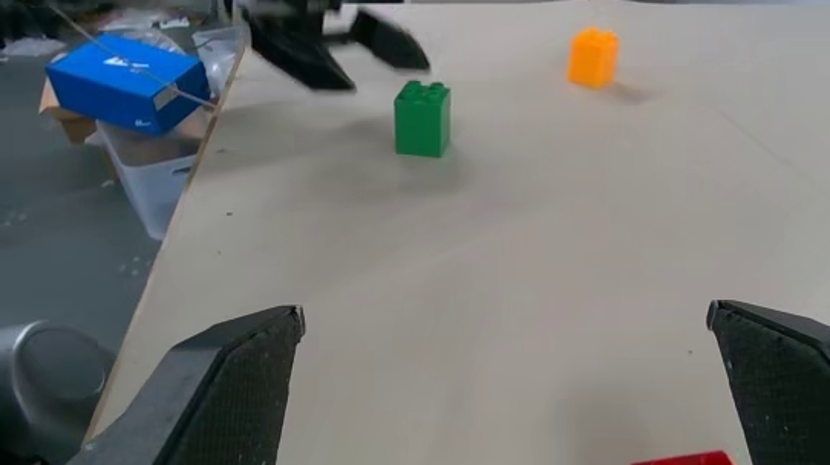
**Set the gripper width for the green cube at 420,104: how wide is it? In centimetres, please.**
roughly 3.4 centimetres

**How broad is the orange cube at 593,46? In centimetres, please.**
roughly 3.8 centimetres

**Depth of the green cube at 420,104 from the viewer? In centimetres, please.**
roughly 37.6 centimetres

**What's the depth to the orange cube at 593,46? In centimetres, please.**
roughly 50.3 centimetres

